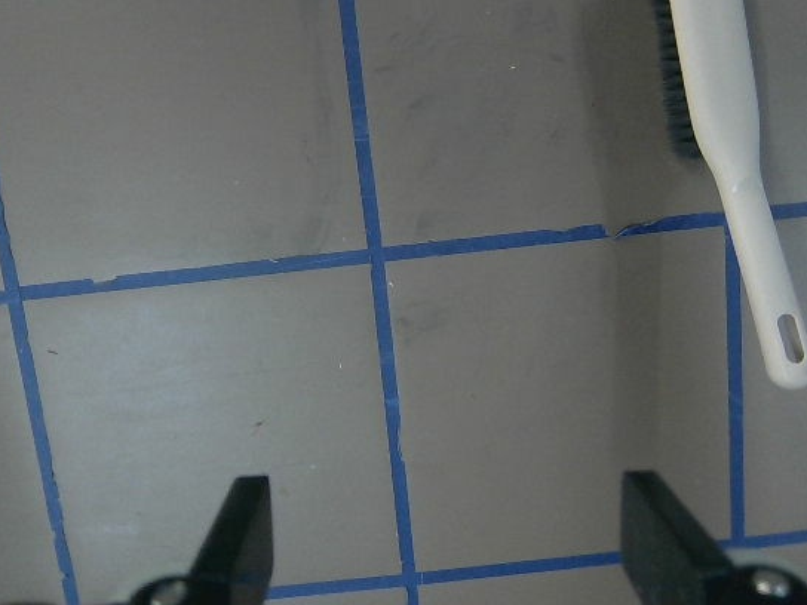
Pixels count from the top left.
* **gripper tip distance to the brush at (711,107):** 32 cm.
